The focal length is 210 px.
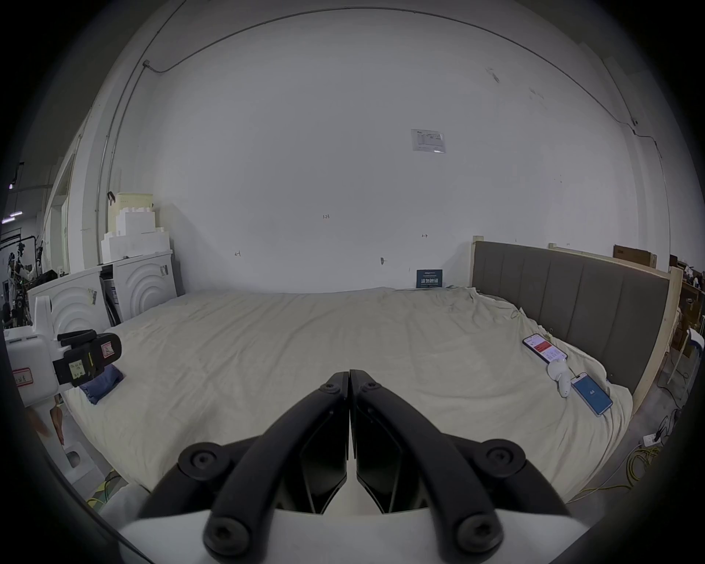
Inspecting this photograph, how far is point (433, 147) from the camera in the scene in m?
1.097

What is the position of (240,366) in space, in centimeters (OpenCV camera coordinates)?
(-31.6, 23.6, 50.5)

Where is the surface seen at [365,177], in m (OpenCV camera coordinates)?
(0.076, -0.639, 1.168)

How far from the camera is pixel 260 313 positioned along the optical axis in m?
0.900

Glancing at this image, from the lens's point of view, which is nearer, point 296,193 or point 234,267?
point 296,193

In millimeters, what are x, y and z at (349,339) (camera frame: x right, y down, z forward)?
(-10, 187, 668)

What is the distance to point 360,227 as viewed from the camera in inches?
48.75

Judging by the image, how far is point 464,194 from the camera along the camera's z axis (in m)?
1.156

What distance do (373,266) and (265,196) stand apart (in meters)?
0.840

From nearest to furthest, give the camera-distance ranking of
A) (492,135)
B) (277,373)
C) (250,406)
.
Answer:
(250,406) < (277,373) < (492,135)

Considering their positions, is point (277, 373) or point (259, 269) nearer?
point (277, 373)

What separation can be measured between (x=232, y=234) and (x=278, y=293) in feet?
1.800

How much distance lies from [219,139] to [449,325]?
6.167 ft

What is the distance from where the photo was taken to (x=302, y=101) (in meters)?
1.043

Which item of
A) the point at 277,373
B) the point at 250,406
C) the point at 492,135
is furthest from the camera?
the point at 492,135

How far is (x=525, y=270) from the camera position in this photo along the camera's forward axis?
661 millimetres

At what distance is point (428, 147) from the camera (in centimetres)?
109.8

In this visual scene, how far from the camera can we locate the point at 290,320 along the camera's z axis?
821 mm

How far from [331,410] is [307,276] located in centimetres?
127.7

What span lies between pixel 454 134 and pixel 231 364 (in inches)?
66.67

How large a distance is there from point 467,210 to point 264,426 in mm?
1465

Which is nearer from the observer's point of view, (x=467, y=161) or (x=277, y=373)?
(x=277, y=373)

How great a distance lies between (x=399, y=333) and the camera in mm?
697
